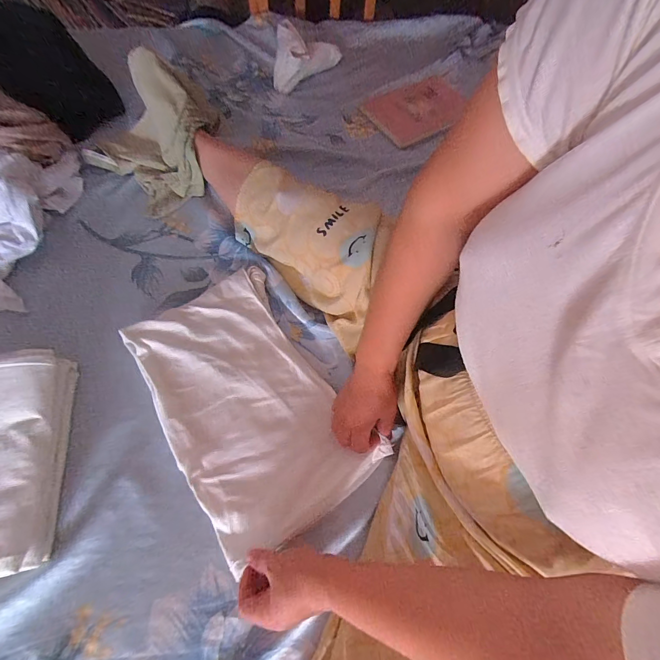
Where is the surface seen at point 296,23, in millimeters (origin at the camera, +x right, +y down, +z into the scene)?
(-92, -831, 916)

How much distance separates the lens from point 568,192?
19.9 cm

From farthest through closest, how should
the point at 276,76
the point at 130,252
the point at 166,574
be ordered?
the point at 276,76 → the point at 130,252 → the point at 166,574

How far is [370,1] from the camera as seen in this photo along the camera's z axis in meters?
0.993

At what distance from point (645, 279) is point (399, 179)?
0.631m

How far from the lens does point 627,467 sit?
16.4 cm

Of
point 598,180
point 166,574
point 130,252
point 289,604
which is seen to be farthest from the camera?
point 130,252

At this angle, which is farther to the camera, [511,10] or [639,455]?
[511,10]

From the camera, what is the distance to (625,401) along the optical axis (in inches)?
6.69

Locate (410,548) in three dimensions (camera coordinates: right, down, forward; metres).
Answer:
(0.089, 0.243, 0.376)

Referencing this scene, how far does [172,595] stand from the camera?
1.323 ft

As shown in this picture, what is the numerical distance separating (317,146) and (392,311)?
534mm

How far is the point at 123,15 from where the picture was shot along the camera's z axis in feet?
4.101

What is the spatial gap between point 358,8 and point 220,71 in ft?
2.200

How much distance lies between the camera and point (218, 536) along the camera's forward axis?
1.379 ft

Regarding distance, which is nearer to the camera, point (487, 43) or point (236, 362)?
point (236, 362)

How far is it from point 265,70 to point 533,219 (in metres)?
0.905

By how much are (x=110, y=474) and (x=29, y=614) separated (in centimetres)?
15.4

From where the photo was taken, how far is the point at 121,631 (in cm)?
38.4

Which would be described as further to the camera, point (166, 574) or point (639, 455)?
point (166, 574)

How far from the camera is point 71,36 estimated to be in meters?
0.768

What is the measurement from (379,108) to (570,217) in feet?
2.636

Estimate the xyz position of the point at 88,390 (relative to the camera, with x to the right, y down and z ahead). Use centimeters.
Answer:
(-36.8, 9.3, 51.5)
